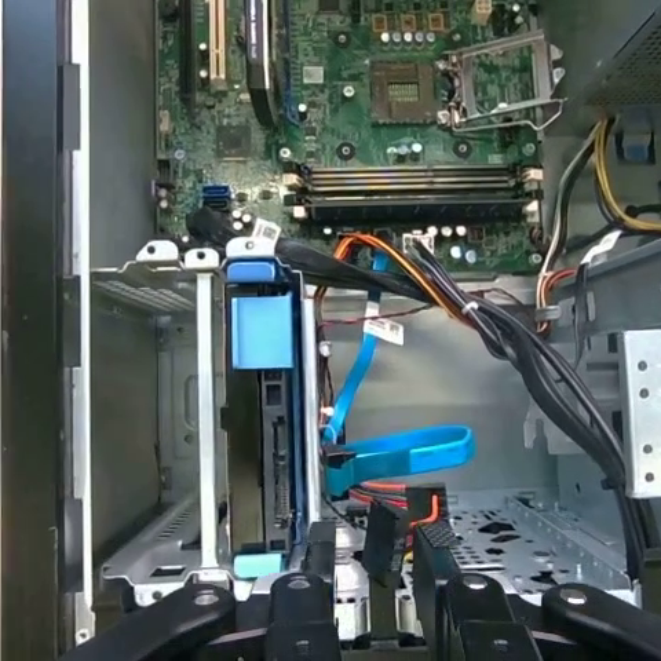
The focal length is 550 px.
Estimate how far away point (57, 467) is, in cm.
17.9
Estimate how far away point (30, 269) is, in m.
0.181
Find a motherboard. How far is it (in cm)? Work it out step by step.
Position in the image: (313, 116)
Edges: (157, 136), (537, 136)
Span in the image = 537 − 157 = 380 px
Physical span ≈ 24.3 cm
Distance from the camera = focal length × physical span / span in the image = 550 × 24.3 / 380 = 35.2 cm
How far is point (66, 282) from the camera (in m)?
0.185
